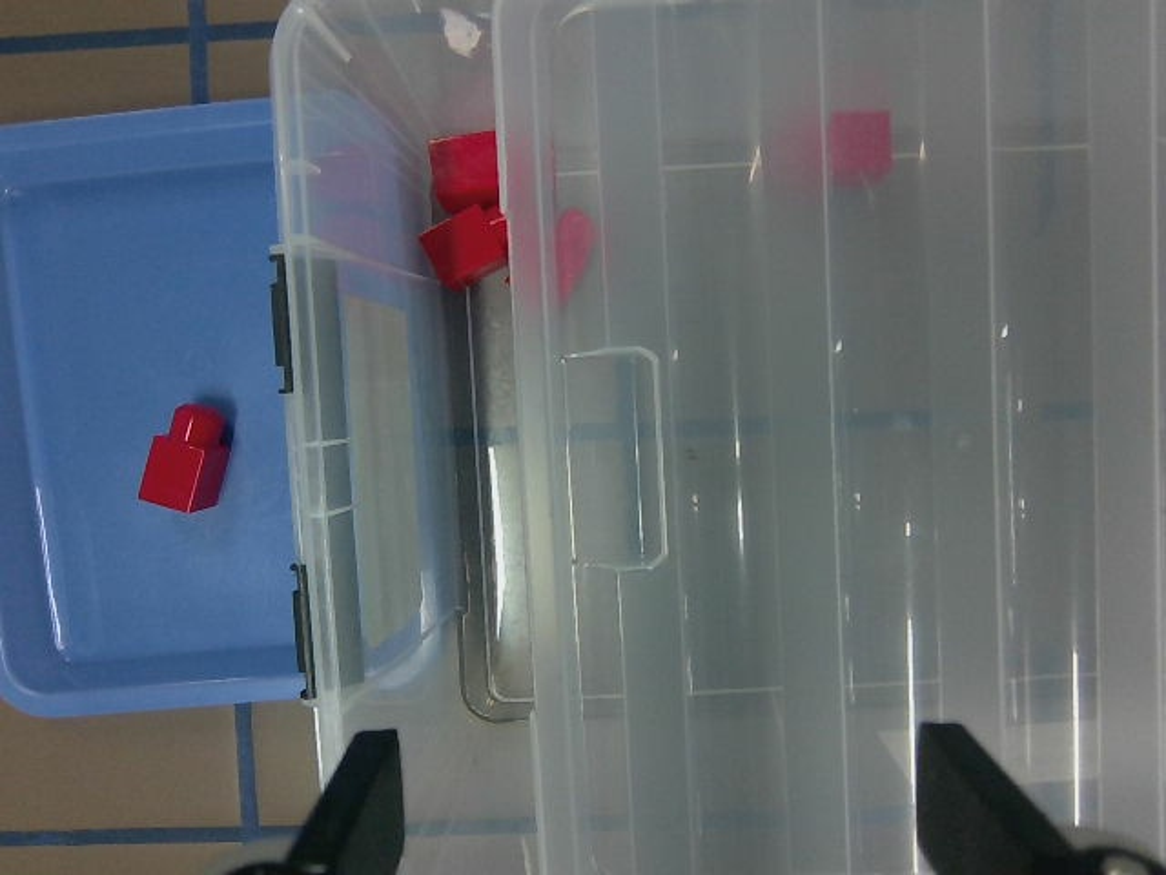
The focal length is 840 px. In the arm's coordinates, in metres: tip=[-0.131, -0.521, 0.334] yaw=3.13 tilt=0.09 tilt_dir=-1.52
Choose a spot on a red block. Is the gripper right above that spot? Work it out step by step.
Red block: pixel (184, 473)
Spot straight below the gripper: (618, 526)
Error right in the picture ≈ -0.240 m
Error up in the picture ≈ 0.037 m
Picture right, in the arm's axes = (cos(yaw), sin(yaw)) = (cos(3.13), sin(3.13)) = (-1.000, 0.012)
Picture up, in the arm's axes = (-sin(yaw), cos(yaw)) = (-0.012, -1.000)
Move = error right × picture right + error up × picture up = -0.240 × (-1.000, 0.012) + 0.037 × (-0.012, -1.000) = (0.240, -0.040) m
Goal = tip + move = (-0.131, -0.521) + (0.240, -0.040) = (0.109, -0.561) m
Distance to move = √(0.240² + (-0.040)²) = 0.243 m
Lined up (within 0.02 m)? 0.243 ≥ 0.02, so no
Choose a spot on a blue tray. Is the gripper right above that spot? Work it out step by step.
Blue tray: pixel (139, 606)
Spot straight below the gripper: (618, 526)
Error right in the picture ≈ -0.286 m
Error up in the picture ≈ -0.043 m
Picture right, in the arm's axes = (cos(yaw), sin(yaw)) = (cos(3.13), sin(3.13)) = (-1.000, 0.012)
Picture up, in the arm's axes = (-sin(yaw), cos(yaw)) = (-0.012, -1.000)
Move = error right × picture right + error up × picture up = -0.286 × (-1.000, 0.012) + (-0.043) × (-0.012, -1.000) = (0.287, 0.040) m
Goal = tip + move = (-0.131, -0.521) + (0.287, 0.040) = (0.156, -0.481) m
Distance to move = √(0.287² + 0.040²) = 0.290 m
Lined up (within 0.02 m)? 0.290 ≥ 0.02, so no
